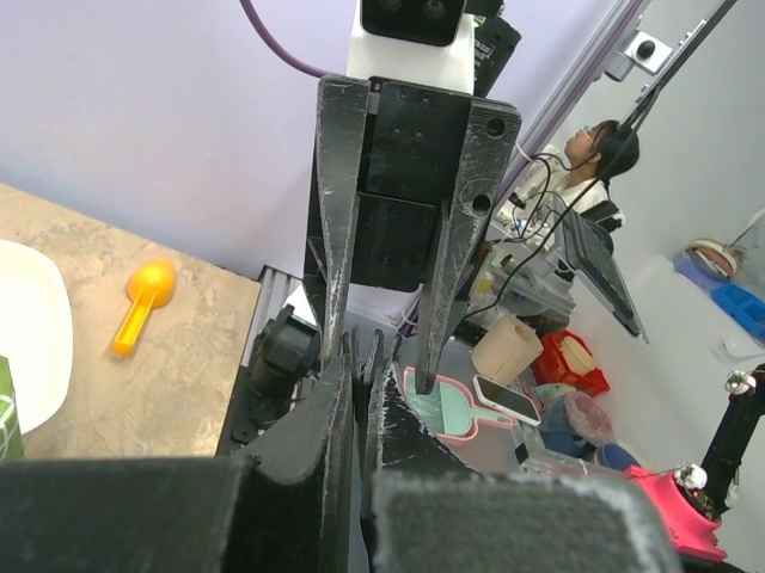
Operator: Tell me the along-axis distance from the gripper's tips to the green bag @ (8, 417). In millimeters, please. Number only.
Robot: 57
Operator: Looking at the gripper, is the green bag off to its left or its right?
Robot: left
